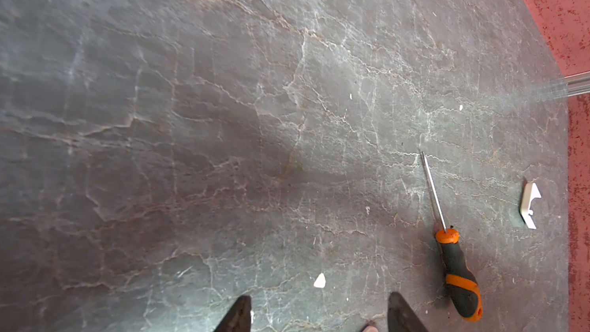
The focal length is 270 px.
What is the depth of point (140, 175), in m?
0.118
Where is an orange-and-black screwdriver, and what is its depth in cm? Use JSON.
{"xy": [457, 278], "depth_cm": 24.2}
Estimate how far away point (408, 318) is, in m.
0.079
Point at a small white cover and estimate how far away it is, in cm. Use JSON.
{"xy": [528, 196], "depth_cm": 38.4}
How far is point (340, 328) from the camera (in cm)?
17.8
